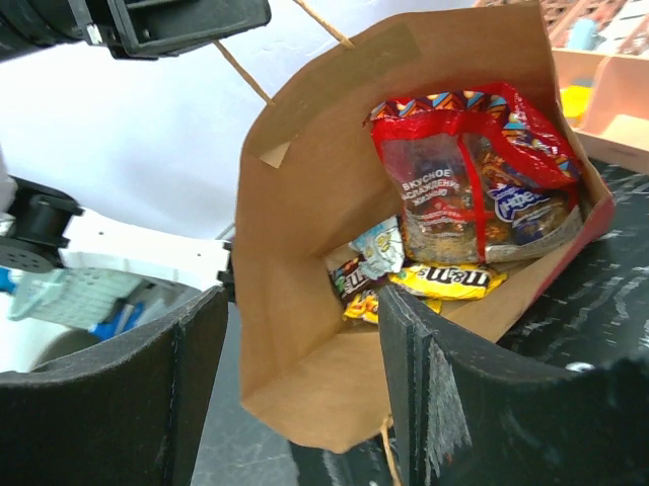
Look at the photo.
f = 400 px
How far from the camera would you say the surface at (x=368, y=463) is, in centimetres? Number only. 44.1
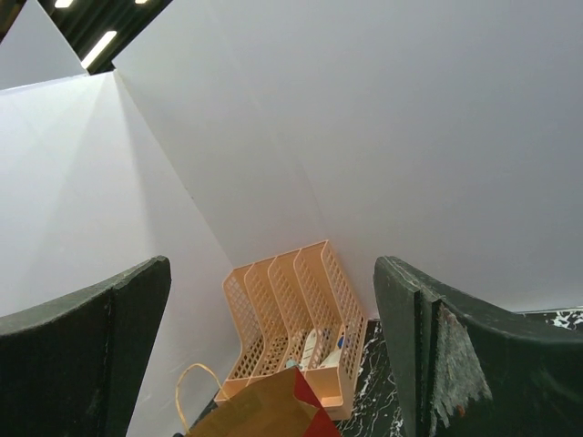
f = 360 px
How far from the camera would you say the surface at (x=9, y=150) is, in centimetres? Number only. 80.2
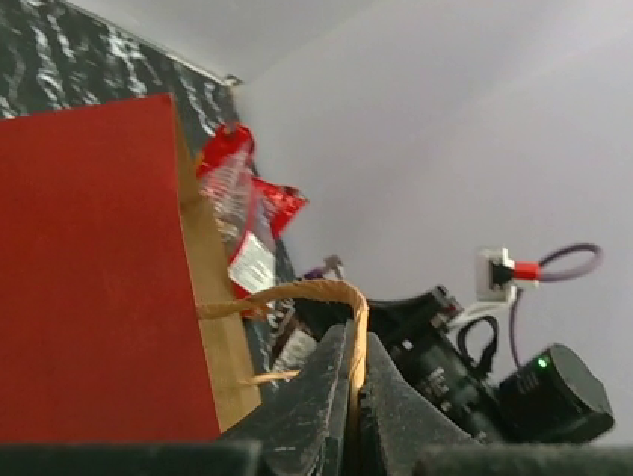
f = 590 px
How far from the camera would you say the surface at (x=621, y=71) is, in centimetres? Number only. 77.5
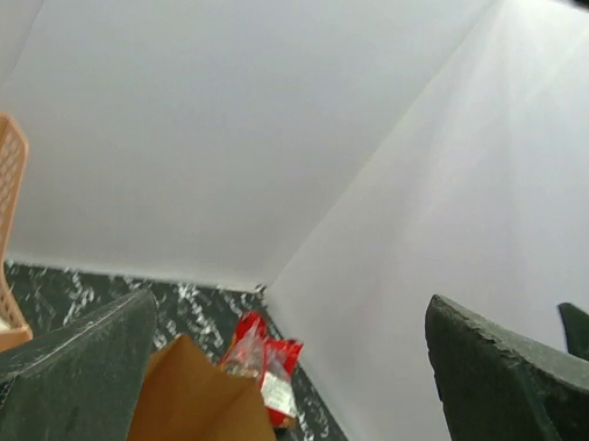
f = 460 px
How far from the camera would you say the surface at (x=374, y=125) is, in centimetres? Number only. 111.9
